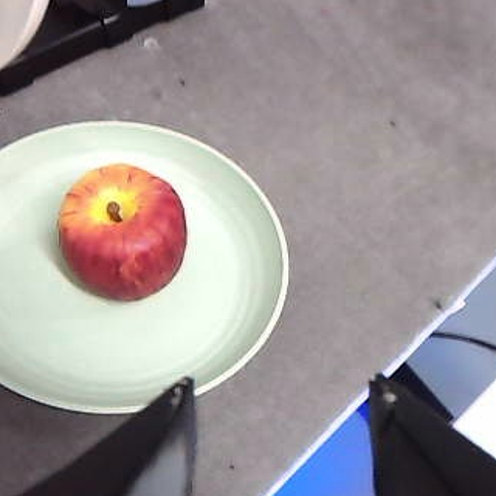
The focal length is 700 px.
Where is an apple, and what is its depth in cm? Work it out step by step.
Pixel: (121, 217)
Edges: (122, 165), (122, 299)
Size in the image = 299 − 165 = 134 px
Real size ≈ 7.3 cm
Distance = focal length × real size ÷ size in the image = 700 × 7.3 ÷ 134 = 38.1 cm
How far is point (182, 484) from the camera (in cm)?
11.7
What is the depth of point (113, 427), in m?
0.37
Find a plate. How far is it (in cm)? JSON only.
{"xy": [62, 346], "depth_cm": 38.6}
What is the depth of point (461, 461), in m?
0.10
